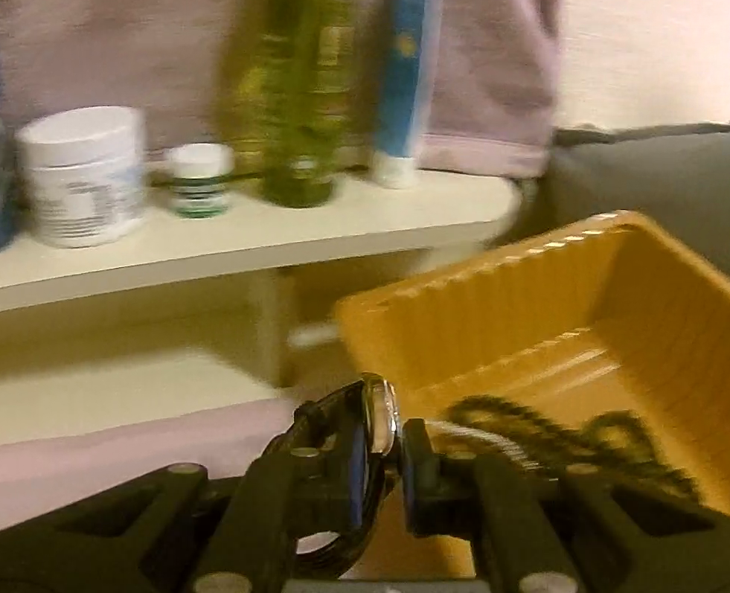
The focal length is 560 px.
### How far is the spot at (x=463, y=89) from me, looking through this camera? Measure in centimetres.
The depth is 34.5 cm.

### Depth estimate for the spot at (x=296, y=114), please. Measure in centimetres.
I'd estimate 27.0 cm.

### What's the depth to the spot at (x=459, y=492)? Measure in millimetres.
Close to 94 mm.

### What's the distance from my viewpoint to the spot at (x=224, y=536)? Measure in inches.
The spot at (x=224, y=536) sits about 2.8 in away.

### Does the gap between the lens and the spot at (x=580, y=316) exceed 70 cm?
No.

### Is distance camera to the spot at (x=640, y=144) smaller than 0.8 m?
Yes.

